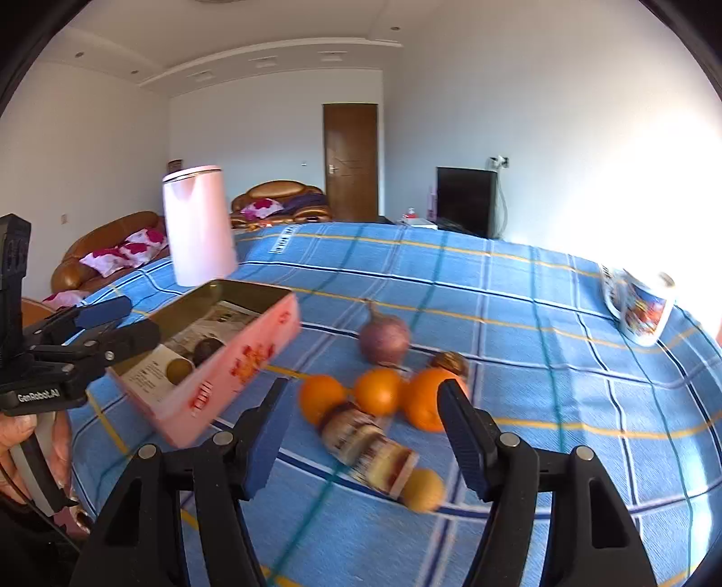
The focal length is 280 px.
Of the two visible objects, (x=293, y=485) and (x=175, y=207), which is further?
(x=175, y=207)

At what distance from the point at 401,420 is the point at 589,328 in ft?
0.99

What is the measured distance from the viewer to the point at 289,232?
0.55 meters

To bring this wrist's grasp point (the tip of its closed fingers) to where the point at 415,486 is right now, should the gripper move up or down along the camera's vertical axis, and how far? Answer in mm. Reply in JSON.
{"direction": "down", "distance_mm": 59}

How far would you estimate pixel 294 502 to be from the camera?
0.450ft

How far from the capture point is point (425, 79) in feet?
6.83

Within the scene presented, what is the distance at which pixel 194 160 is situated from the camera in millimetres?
3309

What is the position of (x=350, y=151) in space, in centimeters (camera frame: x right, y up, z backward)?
(-22.5, 254.2, -390.8)

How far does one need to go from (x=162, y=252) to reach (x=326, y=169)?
2.82 metres

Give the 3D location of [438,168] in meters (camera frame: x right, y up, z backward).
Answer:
(0.592, 1.143, -1.961)

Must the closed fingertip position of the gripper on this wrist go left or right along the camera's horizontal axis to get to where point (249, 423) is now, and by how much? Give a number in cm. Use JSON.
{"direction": "left", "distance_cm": 3.9}

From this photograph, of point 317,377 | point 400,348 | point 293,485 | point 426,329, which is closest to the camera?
point 293,485

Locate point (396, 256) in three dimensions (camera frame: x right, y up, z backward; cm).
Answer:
(5.3, 9.0, -44.9)

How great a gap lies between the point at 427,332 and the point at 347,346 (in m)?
0.09

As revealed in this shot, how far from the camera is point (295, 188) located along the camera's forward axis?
3.54m

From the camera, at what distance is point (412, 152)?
9.379 feet

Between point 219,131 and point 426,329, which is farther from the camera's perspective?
point 219,131

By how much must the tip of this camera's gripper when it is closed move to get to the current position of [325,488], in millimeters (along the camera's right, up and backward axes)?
(-26, -75, -19)

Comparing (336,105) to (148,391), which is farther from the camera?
(336,105)

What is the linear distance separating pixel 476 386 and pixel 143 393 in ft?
1.06

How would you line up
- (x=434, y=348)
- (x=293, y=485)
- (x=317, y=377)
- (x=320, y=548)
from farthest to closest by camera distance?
(x=434, y=348)
(x=317, y=377)
(x=293, y=485)
(x=320, y=548)

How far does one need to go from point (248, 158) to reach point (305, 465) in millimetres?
4520

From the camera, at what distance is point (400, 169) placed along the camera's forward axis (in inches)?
131.33

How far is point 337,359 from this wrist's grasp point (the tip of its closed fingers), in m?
0.14

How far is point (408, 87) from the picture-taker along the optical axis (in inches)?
99.63

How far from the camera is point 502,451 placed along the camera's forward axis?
0.07 meters

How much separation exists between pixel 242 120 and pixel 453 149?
330.5cm
